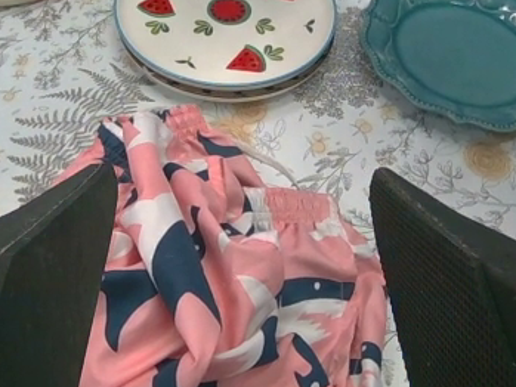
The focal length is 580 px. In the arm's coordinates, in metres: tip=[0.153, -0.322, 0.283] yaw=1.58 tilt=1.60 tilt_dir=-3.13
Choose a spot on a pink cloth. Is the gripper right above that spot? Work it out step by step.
Pink cloth: pixel (237, 340)
Where the gripper would land: (208, 367)
Error right in the image ~ 0.015 m
Error up in the image ~ 0.021 m
Image right, in the arm's axes = (cos(yaw), sin(yaw)) = (cos(1.58), sin(1.58)) = (-0.009, 1.000)
Image up, in the arm's axes = (-sin(yaw), cos(yaw)) = (-1.000, -0.009)
Move = error right * image right + error up * image up = 0.015 * (-0.009, 1.000) + 0.021 * (-1.000, -0.009) = (-0.021, 0.015) m
Goal = tip + move = (0.153, -0.322) + (-0.021, 0.015) = (0.132, -0.307) m
Length of the move = sqrt((-0.021)**2 + 0.015**2) = 0.026 m
Lined up (within 0.02 m)? 0.026 >= 0.02, so no
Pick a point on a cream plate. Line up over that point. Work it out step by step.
Cream plate: pixel (215, 12)
Where the gripper would land: (208, 367)
Error right in the image ~ -0.006 m
Error up in the image ~ 0.346 m
Image right, in the arm's axes = (cos(yaw), sin(yaw)) = (cos(1.58), sin(1.58)) = (-0.009, 1.000)
Image up, in the arm's axes = (-sin(yaw), cos(yaw)) = (-1.000, -0.009)
Move = error right * image right + error up * image up = -0.006 * (-0.009, 1.000) + 0.346 * (-1.000, -0.009) = (-0.346, -0.009) m
Goal = tip + move = (0.153, -0.322) + (-0.346, -0.009) = (-0.193, -0.331) m
Length of the move = sqrt((-0.346)**2 + (-0.009)**2) = 0.346 m
Lined up to begin with (within 0.02 m)? 0.346 >= 0.02, so no
